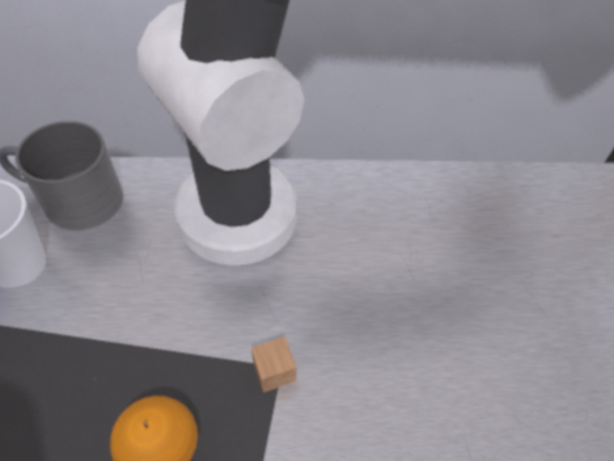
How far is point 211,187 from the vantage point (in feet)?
1.857

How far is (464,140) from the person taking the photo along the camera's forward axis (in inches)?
38.55

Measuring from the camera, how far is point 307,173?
0.703m

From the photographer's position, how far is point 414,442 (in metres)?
0.518

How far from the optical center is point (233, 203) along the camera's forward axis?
22.86 inches

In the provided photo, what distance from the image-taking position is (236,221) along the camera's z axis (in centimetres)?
60.6
